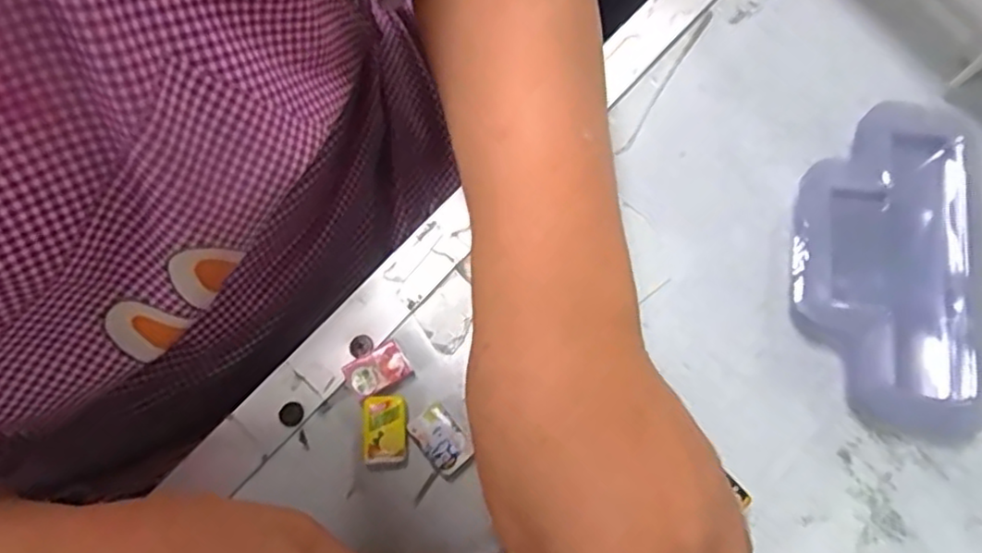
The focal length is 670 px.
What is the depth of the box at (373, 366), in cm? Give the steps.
Opposite edges: (349, 386), (404, 355)
Actual size ≈ 2.6 cm
Size in the image = sqrt((404 - 349)^2 + (386 - 355)^2) = 63 px
Depth = focal length * actual size / size in the image = 670 * 2.6 / 63 = 27.7 cm
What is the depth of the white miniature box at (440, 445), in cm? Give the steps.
Opposite edges: (420, 414), (463, 465)
Actual size ≈ 2.7 cm
Size in the image = sqrt((463 - 420)^2 + (465 - 414)^2) = 67 px
Depth = focal length * actual size / size in the image = 670 * 2.7 / 67 = 27.0 cm
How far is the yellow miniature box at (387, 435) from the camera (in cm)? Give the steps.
Opposite edges: (384, 395), (384, 467)
Actual size ≈ 2.9 cm
Size in the image = 467 - 395 = 72 px
Depth = focal length * actual size / size in the image = 670 * 2.9 / 72 = 27.0 cm
